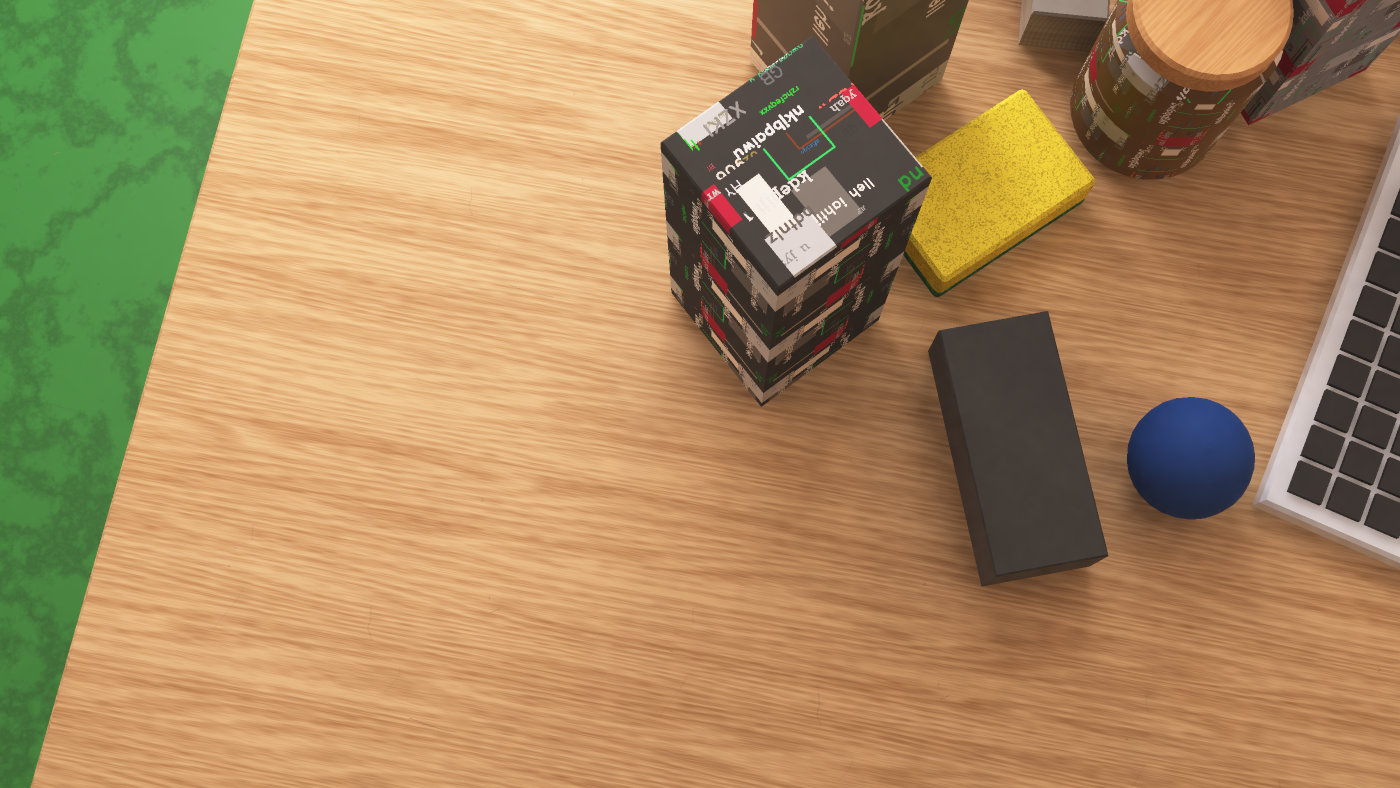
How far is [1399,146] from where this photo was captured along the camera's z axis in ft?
2.547

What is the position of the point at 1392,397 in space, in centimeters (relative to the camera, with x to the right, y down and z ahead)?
(32.9, 0.2, 74.3)

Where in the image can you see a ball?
(1190, 458)

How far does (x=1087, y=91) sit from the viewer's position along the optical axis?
2.483 ft

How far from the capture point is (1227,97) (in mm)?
693

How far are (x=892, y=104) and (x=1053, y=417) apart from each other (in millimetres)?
179

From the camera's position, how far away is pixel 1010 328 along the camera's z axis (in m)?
0.730

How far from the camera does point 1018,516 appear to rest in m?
0.709

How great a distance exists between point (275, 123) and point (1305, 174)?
20.58 inches

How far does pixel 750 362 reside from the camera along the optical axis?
28.02 inches

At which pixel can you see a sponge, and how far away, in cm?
(992, 191), 75.8 cm

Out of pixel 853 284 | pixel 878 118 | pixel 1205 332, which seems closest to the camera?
pixel 878 118

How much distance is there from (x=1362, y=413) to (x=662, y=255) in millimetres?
344

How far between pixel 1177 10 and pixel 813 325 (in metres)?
0.211

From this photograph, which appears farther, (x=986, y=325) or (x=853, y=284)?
(x=986, y=325)

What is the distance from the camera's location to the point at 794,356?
0.706 m

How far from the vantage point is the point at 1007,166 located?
76.1cm

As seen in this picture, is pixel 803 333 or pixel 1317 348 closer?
pixel 803 333

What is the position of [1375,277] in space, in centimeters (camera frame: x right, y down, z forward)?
(32.7, -5.6, 75.7)
